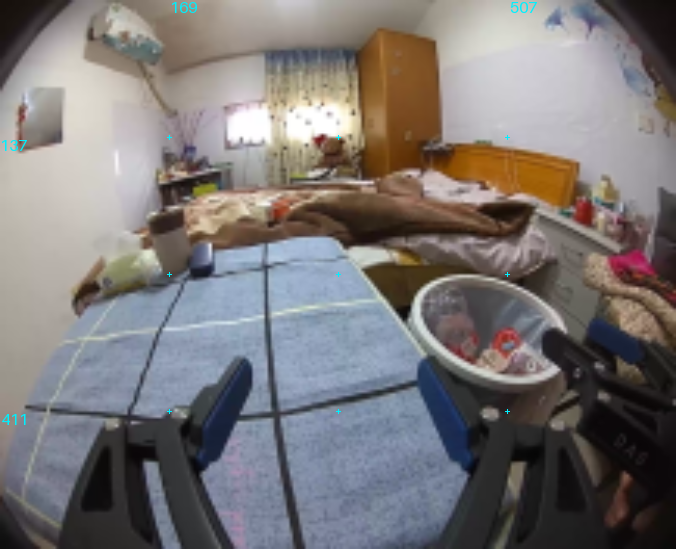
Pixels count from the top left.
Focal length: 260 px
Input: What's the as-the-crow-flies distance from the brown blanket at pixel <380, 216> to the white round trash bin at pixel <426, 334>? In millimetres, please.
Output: 591 millimetres
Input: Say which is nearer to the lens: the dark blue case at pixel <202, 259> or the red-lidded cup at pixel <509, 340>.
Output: the red-lidded cup
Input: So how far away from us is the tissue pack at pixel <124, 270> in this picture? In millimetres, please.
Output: 404 millimetres
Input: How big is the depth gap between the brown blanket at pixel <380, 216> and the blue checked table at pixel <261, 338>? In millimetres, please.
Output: 499 millimetres
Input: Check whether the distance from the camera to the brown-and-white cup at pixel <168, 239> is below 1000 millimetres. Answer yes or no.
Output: yes
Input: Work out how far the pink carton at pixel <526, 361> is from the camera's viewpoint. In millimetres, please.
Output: 242 millimetres
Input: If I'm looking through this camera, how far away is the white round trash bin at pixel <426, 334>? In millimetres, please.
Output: 282 millimetres
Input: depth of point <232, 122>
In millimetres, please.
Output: 2207 millimetres
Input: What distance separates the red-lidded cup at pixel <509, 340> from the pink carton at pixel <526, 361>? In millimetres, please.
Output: 91 millimetres
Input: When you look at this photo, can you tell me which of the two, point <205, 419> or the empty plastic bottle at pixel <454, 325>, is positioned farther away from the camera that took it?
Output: the empty plastic bottle at pixel <454, 325>
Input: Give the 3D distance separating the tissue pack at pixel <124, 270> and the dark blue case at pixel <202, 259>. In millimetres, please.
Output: 180 millimetres
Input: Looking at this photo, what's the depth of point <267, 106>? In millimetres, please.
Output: 2139 millimetres
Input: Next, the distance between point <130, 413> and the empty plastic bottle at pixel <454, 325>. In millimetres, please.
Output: 393 millimetres
